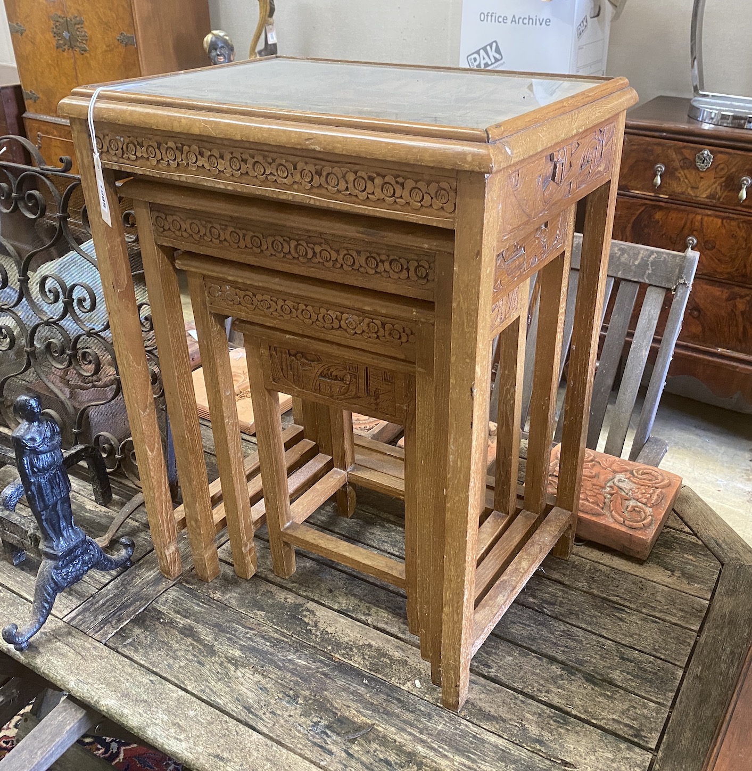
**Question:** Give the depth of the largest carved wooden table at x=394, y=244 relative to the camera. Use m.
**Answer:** 1.19 m

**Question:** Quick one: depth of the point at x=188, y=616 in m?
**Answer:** 1.54 m

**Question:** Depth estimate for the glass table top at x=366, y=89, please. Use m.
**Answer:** 1.33 m

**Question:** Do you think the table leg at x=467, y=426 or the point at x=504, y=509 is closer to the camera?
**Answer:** the table leg at x=467, y=426

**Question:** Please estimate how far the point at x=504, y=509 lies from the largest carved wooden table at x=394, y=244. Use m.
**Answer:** 0.58 m

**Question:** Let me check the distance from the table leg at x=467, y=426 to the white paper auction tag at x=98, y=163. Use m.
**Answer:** 0.53 m

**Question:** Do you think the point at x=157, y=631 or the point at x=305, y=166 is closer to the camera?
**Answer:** the point at x=305, y=166

